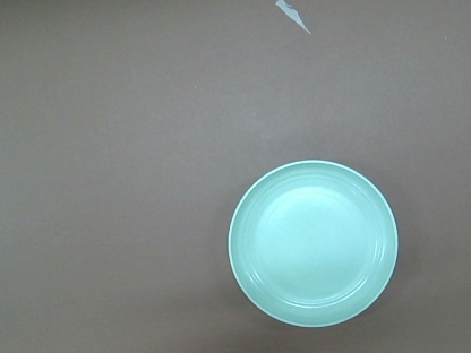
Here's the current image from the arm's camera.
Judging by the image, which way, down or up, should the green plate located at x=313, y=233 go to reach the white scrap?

up

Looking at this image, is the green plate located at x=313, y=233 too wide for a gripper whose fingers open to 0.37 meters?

no

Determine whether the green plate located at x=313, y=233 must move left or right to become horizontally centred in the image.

left

